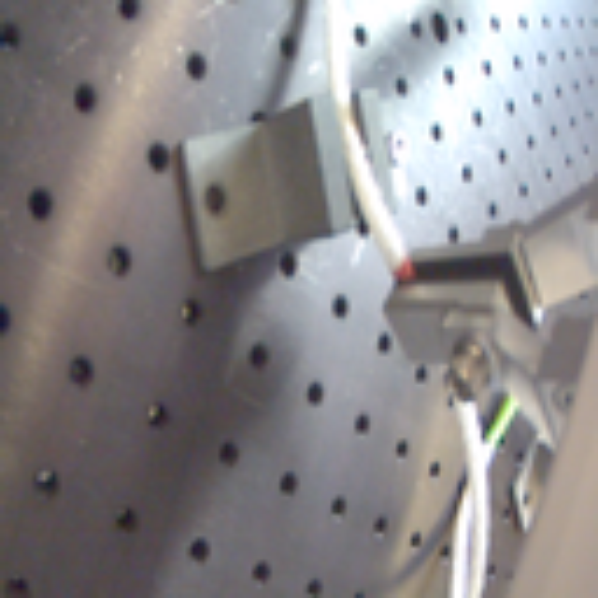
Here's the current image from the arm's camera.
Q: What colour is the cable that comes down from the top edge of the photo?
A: White with a red tip
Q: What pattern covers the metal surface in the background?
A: It has a regular grid of small round holes.
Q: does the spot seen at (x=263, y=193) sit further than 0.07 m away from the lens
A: Yes
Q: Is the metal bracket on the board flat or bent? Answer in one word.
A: Bent
